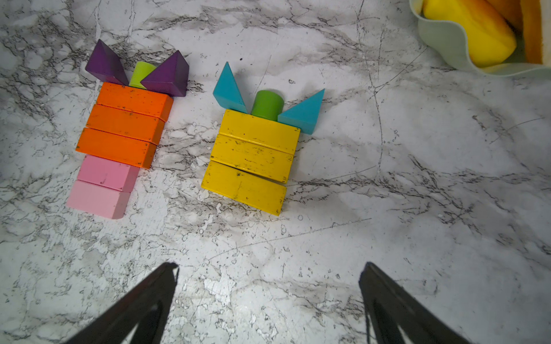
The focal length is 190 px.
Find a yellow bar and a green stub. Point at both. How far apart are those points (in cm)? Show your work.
Yellow bar: pixel (232, 183), depth ≈ 21.0 cm
Green stub: pixel (268, 102), depth ≈ 22.4 cm
Gap in the image plane ≈ 9.5 cm
Depth gap = 22.4 − 21.0 = 1.4 cm
Distance = √(gap in the image plane² + depth gap²) = √(9.5² + 1.4²) = 9.6 cm
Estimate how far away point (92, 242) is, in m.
0.226
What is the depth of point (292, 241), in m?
0.210
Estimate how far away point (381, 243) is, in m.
0.203
